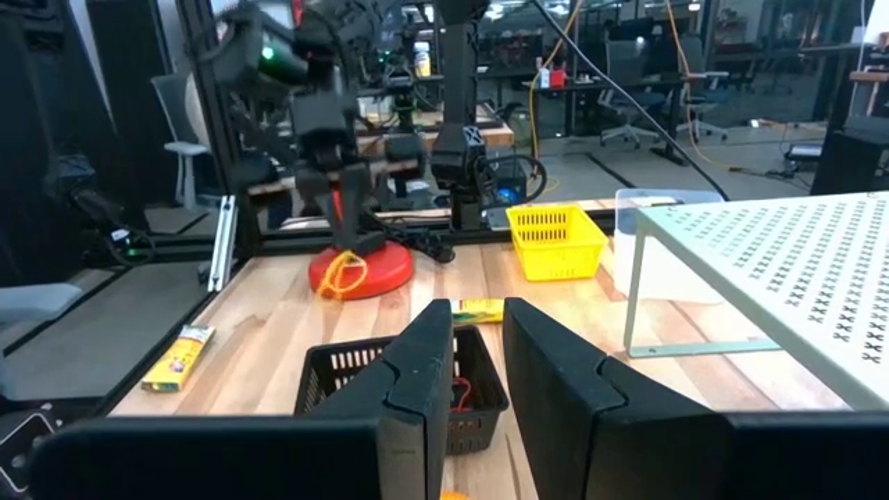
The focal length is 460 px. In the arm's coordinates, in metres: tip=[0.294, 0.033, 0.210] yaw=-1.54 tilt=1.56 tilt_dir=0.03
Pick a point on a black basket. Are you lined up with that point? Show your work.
Black basket: at (335, 360)
Where the gripper would land if lowered vertically: below the picture
Gap right in the picture ≈ -0.123 m
Gap up in the picture ≈ 0.246 m
Picture right, in the arm's axes = (cos(yaw), sin(yaw)) = (cos(-1.54), sin(-1.54)) = (0.031, -1.000)
Picture up, in the arm's axes = (-sin(yaw), cos(yaw)) = (1.000, 0.031)
Move = gap right × picture right + gap up × picture up = -0.123 × (0.031, -1.000) + 0.246 × (1.000, 0.031) = (0.242, 0.131) m
Target = tip + move = (0.294, 0.033) + (0.242, 0.131) = (0.536, 0.164) m
Length of the move = √(0.242² + 0.131²) = 0.275 m
Lined up (within 0.02 m)? 0.275 ≥ 0.02, so no
